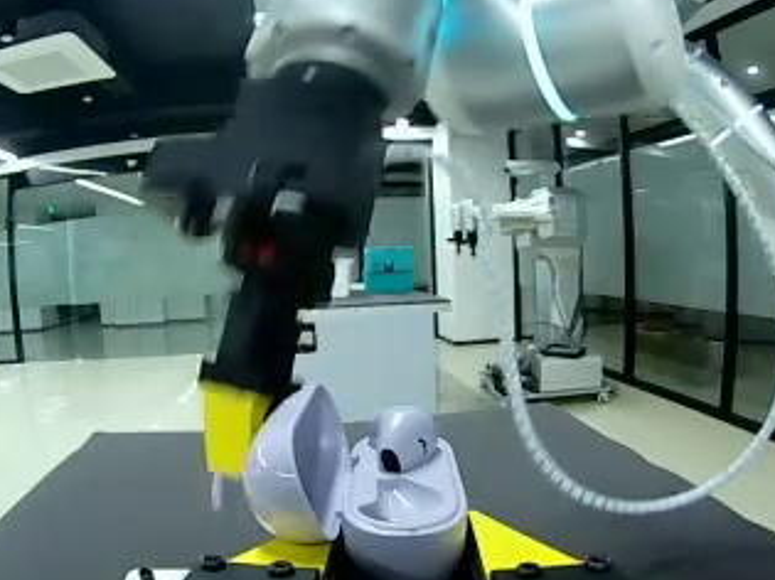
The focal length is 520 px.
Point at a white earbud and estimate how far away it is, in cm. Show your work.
Position in the image: (404, 438)
Edge pixels: (394, 406), (414, 467)
Apparent span = sqrt((414 - 394)^2 + (467 - 406)^2) = 64 px
Physical span ≈ 1.4 cm
Distance = focal length * physical span / apparent span = 520 * 1.4 / 64 = 11.4 cm
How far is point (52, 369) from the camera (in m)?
4.172
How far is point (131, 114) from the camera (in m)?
4.074
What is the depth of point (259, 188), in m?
0.197
